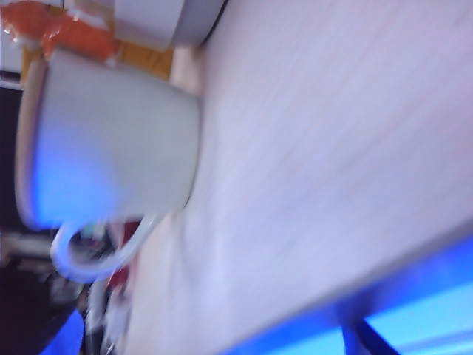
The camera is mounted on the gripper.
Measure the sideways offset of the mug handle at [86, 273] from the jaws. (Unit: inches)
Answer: 3.5 inches to the left
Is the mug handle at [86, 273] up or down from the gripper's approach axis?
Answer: down
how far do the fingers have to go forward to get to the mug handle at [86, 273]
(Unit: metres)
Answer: 0.082 metres
